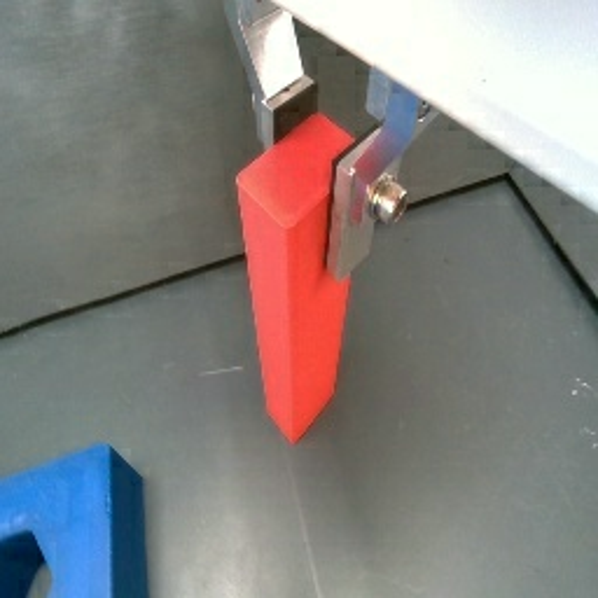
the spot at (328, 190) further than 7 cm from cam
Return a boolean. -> True
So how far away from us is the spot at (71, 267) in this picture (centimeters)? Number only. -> 26.6
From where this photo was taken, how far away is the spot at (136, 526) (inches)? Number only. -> 7.9
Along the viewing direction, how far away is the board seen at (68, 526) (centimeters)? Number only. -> 16.8
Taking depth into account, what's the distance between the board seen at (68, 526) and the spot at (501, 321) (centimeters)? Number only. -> 29.0
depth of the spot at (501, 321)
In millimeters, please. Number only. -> 274
